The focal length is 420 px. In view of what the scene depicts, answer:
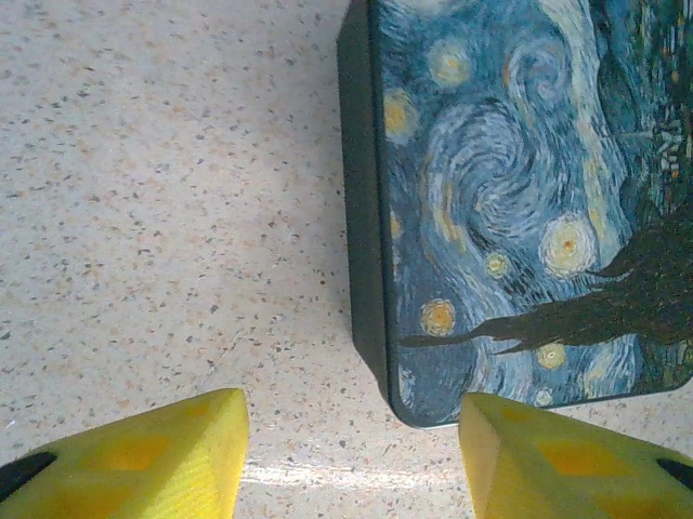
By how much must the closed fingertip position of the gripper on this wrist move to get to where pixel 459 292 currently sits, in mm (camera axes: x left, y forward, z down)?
(-38, 52, -23)

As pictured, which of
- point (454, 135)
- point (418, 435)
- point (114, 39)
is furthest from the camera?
point (418, 435)

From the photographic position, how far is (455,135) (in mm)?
141

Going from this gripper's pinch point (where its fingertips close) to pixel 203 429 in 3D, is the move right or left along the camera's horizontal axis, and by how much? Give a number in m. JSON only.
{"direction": "left", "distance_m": 0.026}

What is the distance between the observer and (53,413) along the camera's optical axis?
0.639 feet

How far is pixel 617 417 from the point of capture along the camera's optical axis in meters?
0.25

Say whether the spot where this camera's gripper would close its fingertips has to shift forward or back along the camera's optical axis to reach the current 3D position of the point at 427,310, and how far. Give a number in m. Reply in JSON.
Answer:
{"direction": "forward", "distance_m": 0.050}

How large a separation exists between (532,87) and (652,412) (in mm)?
223

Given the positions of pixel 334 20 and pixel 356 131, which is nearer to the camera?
pixel 356 131

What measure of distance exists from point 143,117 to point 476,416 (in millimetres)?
189

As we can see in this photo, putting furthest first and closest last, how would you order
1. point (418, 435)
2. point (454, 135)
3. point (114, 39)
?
point (418, 435) > point (114, 39) > point (454, 135)

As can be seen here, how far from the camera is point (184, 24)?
193 millimetres

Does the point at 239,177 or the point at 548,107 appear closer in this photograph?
the point at 548,107

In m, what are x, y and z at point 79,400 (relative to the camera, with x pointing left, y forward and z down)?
(0.126, 0.196, 0.067)

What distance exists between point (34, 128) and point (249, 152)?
0.309 feet

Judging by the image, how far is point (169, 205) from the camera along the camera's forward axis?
197mm

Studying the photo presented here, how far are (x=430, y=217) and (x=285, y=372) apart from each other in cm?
11.7

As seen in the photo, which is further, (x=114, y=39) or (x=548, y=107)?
(x=114, y=39)

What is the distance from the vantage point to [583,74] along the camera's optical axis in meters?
0.15

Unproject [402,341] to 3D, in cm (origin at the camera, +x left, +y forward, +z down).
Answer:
(-1.9, 14.2, 2.8)

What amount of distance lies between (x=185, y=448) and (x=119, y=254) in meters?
0.16

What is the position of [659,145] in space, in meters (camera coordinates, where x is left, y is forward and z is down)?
(-0.117, 0.155, -0.042)

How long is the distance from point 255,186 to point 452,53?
0.353 feet

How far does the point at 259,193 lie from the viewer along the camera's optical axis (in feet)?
0.67

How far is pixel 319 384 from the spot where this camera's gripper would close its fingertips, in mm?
127

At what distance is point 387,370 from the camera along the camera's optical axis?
0.472 ft

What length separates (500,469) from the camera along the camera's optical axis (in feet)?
0.23
